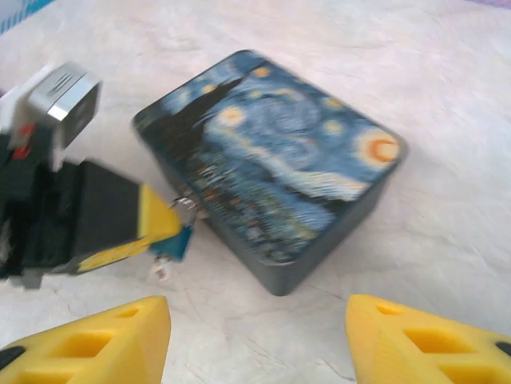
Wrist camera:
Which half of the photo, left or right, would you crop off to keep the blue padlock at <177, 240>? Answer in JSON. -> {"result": "right"}
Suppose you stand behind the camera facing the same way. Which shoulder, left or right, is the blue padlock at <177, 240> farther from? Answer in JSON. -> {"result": "right"}
